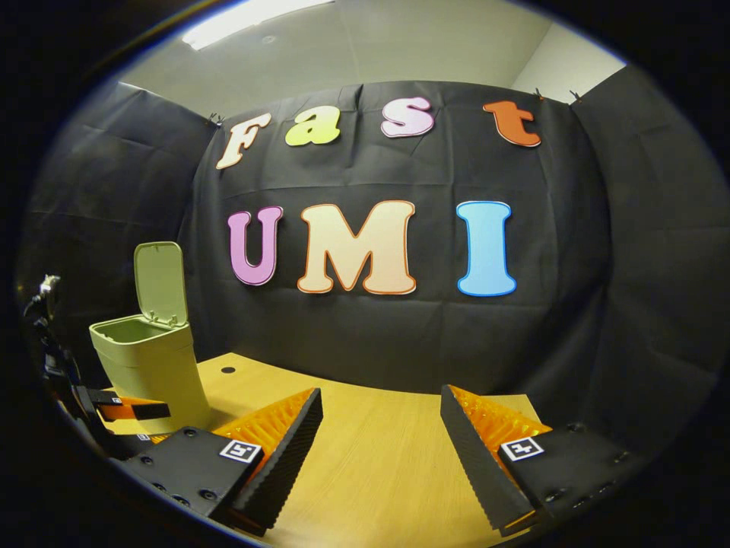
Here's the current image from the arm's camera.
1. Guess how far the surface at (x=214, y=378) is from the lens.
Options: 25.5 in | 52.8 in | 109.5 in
25.5 in
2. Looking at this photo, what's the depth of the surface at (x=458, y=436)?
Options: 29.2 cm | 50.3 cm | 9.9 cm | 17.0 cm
9.9 cm
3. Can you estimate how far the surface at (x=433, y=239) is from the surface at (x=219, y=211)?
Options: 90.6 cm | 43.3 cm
90.6 cm
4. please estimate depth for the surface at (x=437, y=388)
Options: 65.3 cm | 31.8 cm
65.3 cm
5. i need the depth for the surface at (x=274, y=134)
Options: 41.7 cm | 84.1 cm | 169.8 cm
84.1 cm
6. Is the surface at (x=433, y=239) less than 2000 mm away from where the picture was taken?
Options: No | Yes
Yes
